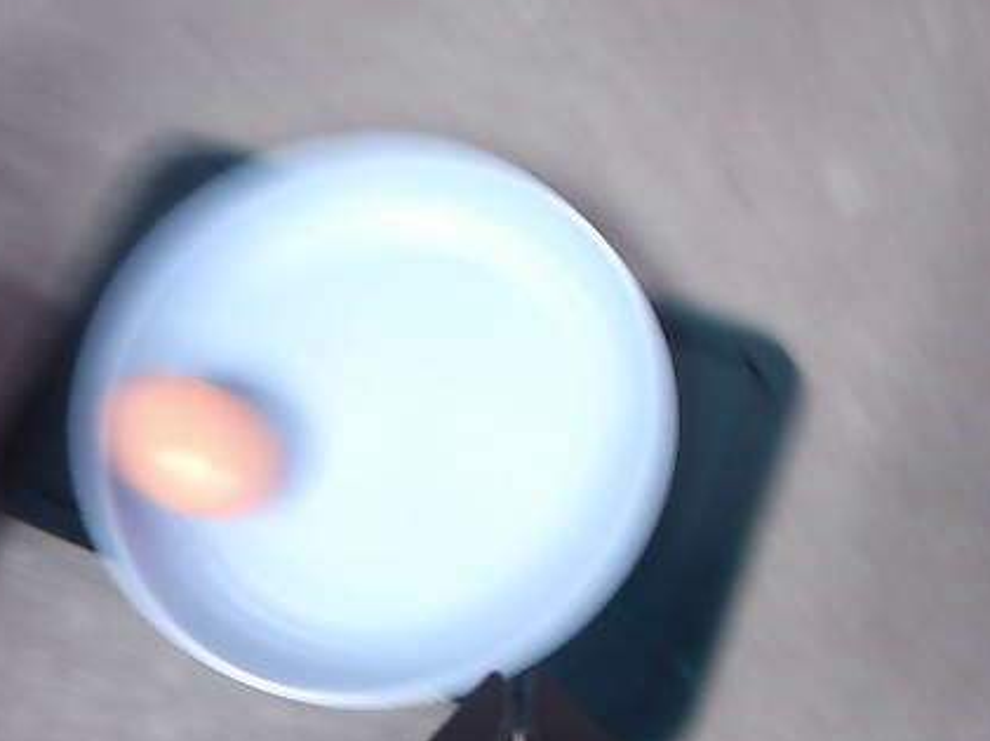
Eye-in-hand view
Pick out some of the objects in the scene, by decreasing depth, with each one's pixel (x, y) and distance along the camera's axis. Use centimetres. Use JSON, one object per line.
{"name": "white plate", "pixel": [473, 394], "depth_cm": 38.4}
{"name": "orange food item", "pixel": [196, 448], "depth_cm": 34.3}

